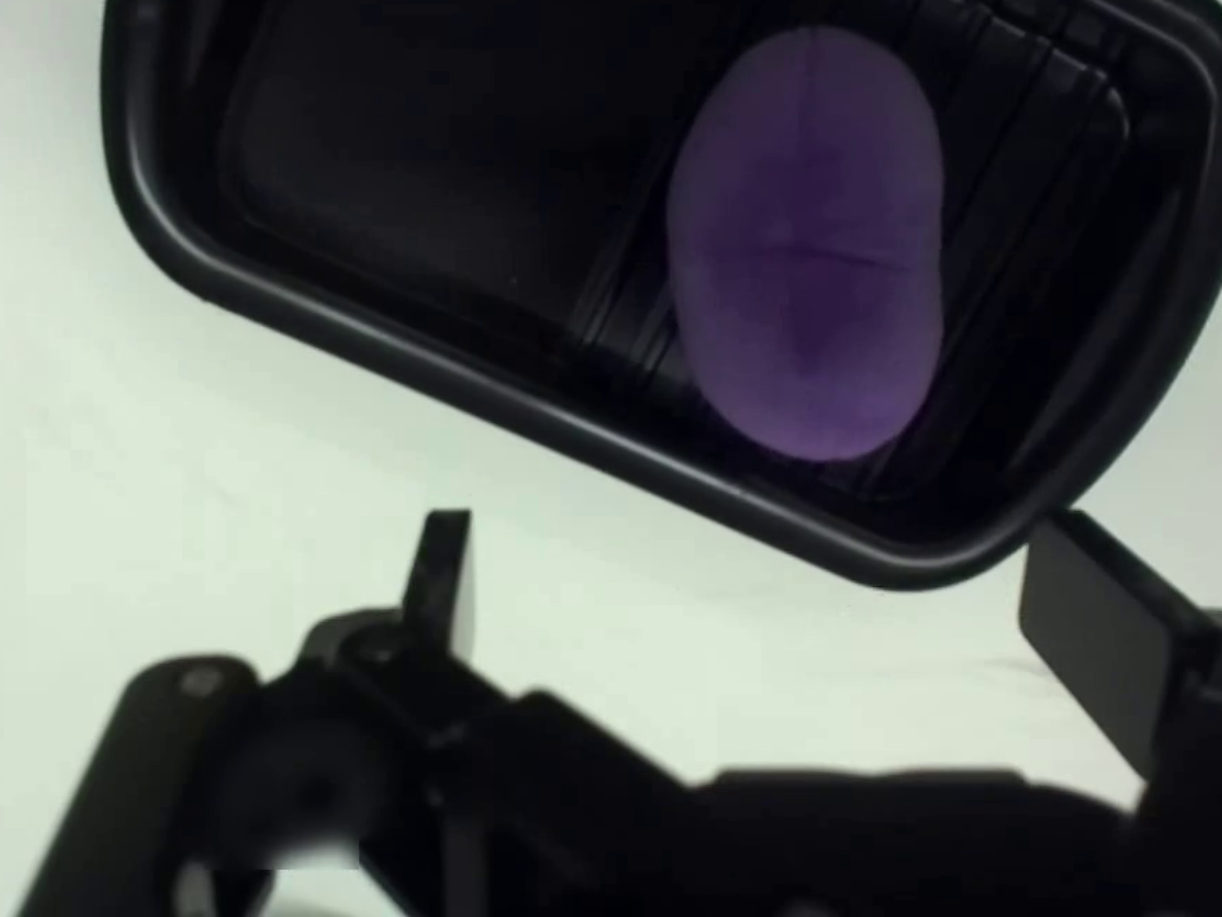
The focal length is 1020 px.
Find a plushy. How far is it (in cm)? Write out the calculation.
Location: (810, 249)
Edge pixels: (804, 28), (804, 459)
Apparent size = 459 - 28 = 431 px
True size: about 8.6 cm
Depth = focal length * true size / apparent size = 1020 * 8.6 / 431 = 20.4 cm
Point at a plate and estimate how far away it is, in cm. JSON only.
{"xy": [469, 139], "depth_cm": 25.2}
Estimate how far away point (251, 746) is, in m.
0.104
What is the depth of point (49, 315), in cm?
26.3
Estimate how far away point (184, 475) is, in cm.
27.5
